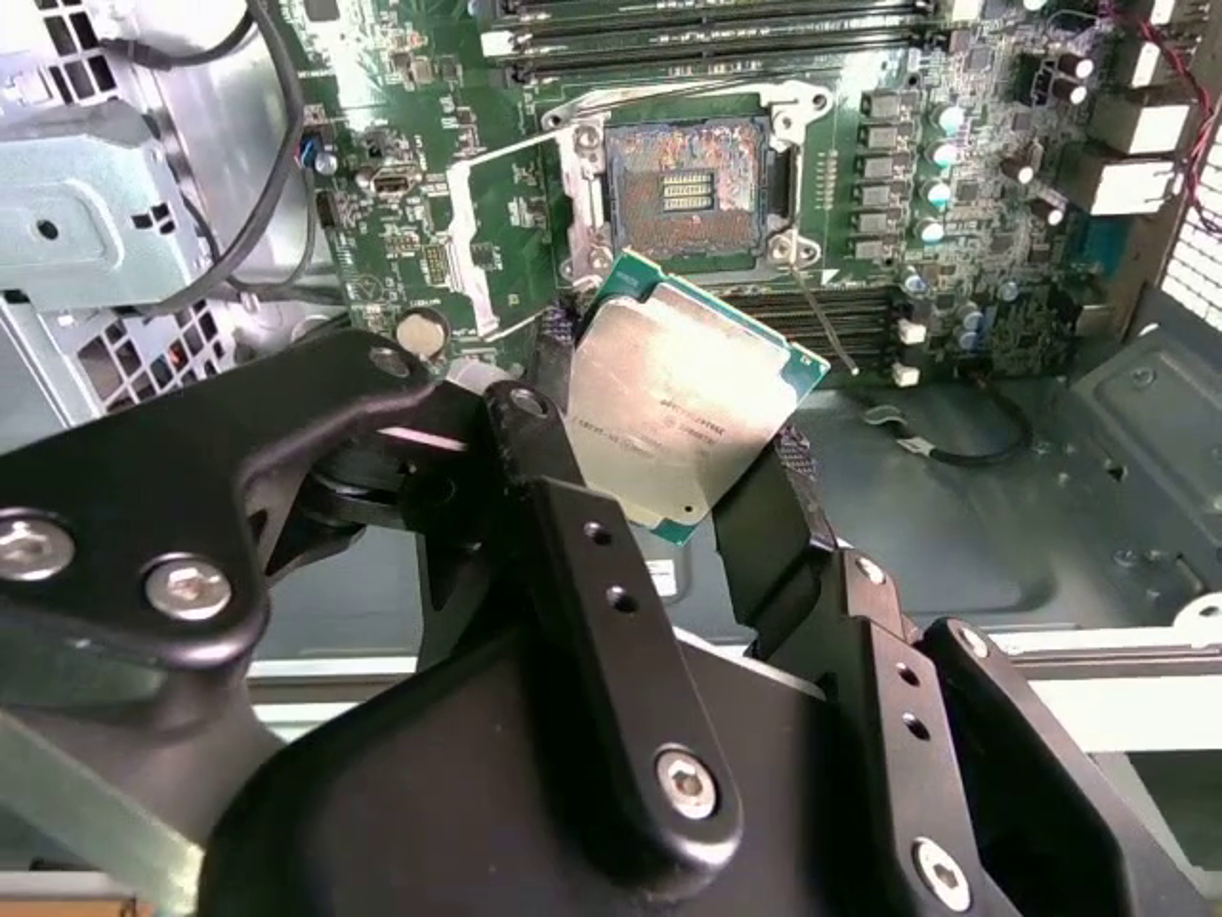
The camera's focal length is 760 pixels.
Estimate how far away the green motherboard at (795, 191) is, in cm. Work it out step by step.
Actual size: about 30.3 cm
Edges: (319, 191), (1173, 191)
Size in pixels = 1173 - 319 = 854 px
Distance = focal length * actual size / size in pixels = 760 * 30.3 / 854 = 27.0 cm
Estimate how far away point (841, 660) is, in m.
0.099
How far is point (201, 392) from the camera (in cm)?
8.3
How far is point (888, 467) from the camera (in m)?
0.295
